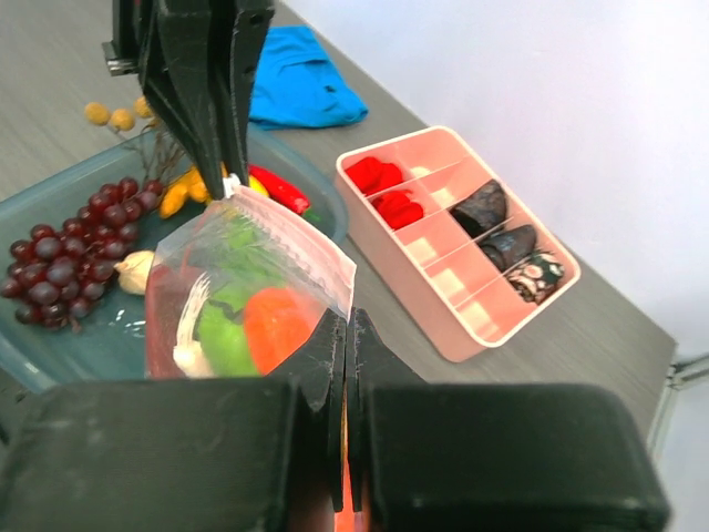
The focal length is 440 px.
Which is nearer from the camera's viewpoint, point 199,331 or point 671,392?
point 199,331

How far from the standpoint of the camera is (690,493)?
525 millimetres

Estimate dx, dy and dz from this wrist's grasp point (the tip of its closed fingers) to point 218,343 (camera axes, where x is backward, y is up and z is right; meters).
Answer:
(-0.061, -0.020, -0.064)

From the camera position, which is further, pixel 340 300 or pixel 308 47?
pixel 308 47

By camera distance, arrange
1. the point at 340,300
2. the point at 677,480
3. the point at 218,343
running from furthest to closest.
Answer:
the point at 677,480, the point at 218,343, the point at 340,300

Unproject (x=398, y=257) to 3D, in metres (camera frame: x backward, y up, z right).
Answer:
(-0.523, 0.010, 0.051)

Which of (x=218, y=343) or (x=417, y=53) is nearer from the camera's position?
(x=218, y=343)

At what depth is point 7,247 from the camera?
0.394 m

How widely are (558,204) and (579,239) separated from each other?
71mm

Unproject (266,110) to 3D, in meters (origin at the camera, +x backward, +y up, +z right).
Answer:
(-0.657, 0.236, -0.136)

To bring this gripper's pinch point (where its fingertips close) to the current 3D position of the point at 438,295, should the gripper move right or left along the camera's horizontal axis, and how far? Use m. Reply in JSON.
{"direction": "right", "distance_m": 0.096}

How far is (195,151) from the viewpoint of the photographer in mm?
265

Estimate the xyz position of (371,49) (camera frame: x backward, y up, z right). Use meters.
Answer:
(-0.803, 0.402, 0.029)

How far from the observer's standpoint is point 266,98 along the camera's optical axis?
67.2 centimetres

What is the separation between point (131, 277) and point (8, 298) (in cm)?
10.8

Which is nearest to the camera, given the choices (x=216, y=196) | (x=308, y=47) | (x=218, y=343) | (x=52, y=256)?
(x=218, y=343)

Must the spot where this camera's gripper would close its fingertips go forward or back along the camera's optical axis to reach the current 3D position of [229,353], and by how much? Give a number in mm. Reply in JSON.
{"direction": "forward", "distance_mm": 56}

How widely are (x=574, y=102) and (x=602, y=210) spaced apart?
176mm

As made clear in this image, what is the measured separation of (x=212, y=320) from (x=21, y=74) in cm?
58.0

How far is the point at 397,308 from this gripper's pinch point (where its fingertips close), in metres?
0.420

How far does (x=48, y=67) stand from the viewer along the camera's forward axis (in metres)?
0.587

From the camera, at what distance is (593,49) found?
1.921 ft

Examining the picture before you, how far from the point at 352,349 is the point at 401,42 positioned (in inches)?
30.70

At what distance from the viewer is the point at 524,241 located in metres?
0.589

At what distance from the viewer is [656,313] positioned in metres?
0.712

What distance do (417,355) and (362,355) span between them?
0.455 m

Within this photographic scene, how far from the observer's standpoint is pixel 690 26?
51.4 centimetres
